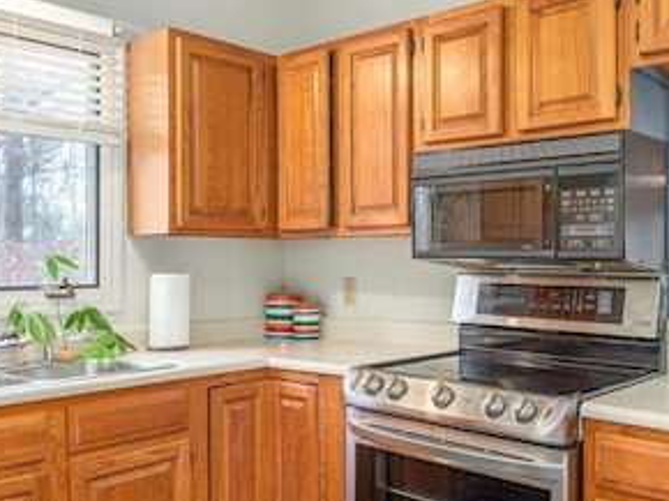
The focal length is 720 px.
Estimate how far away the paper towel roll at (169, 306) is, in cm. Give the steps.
Opposite edges: (170, 272), (168, 350)
Actual size ≈ 30.7 cm
Size in pixels = sqrt((170 - 168)^2 + (350 - 272)^2) = 78 px
Distance from the camera = focal length * actual size / size in pixels = 720 * 30.7 / 78 = 283.4 cm
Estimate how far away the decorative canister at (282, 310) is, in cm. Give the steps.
Opposite edges: (285, 287), (273, 340)
Actual size ≈ 24.4 cm
Size in pixels = sqrt((285 - 273)^2 + (340 - 287)^2) = 54 px
Distance from the camera = focal length * actual size / size in pixels = 720 * 24.4 / 54 = 325.3 cm
